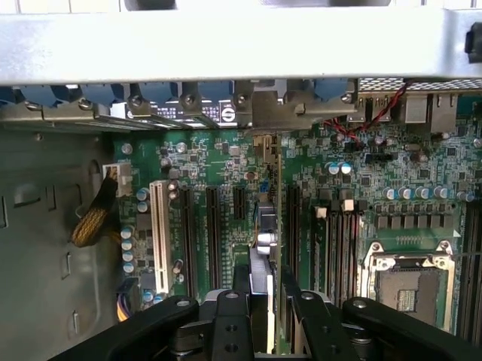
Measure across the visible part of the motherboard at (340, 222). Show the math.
Actual size: about 27.5 cm
Endpoints: (122, 238), (473, 213)
Apparent size = sqrt((473 - 122)^2 + (238 - 213)^2) = 352 px
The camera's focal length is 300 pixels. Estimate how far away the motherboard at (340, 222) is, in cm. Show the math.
Distance = focal length * actual size / apparent size = 300 * 27.5 / 352 = 23.4 cm
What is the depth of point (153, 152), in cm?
22.6
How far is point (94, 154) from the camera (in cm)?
21.1
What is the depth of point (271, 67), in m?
0.073
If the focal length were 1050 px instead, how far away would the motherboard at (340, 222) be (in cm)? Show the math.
Distance = focal length * actual size / apparent size = 1050 * 27.5 / 352 = 82.0 cm
